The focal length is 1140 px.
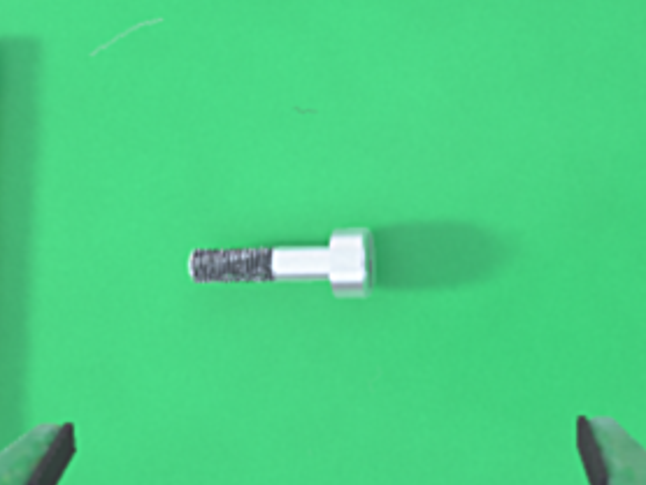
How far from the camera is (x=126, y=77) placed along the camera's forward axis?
0.859 ft

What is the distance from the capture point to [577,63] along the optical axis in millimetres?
241

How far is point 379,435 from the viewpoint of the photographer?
0.256 metres

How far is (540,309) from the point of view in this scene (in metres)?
0.247

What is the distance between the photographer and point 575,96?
241 mm

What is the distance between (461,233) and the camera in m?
0.249

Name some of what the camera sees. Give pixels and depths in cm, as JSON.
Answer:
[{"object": "bolt", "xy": [296, 263], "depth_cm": 24.5}]

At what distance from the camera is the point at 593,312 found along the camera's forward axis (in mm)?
244

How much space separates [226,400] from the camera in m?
0.263
